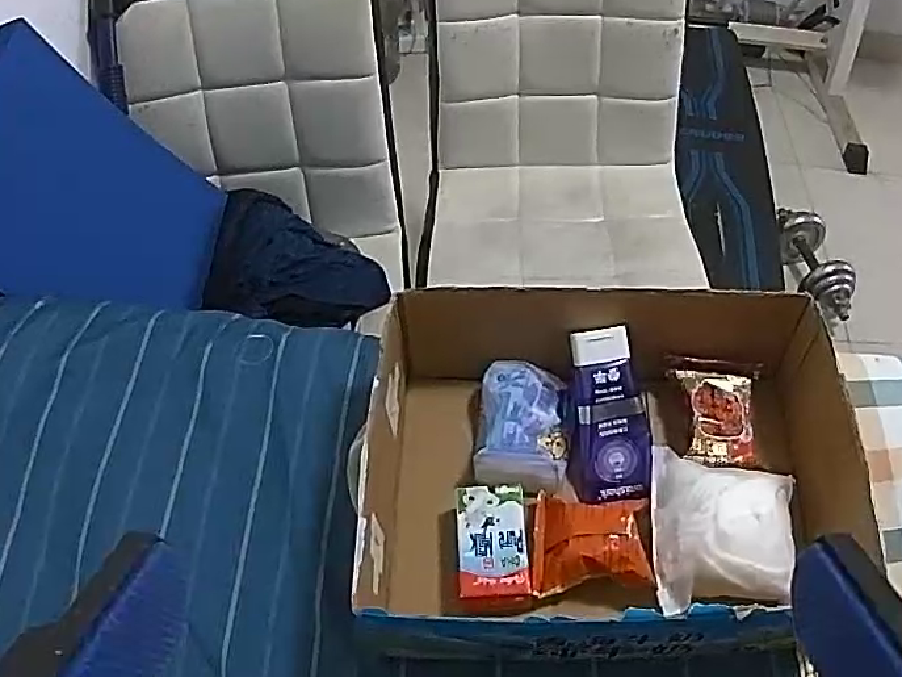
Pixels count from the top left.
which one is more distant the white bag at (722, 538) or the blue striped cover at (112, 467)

the blue striped cover

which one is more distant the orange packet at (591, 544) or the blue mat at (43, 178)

the blue mat

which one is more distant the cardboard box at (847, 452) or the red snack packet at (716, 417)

the red snack packet

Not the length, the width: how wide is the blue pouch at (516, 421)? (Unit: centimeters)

7 centimeters

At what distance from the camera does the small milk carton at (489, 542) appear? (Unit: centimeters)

56 centimeters

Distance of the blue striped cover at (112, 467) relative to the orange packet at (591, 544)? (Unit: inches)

15 inches

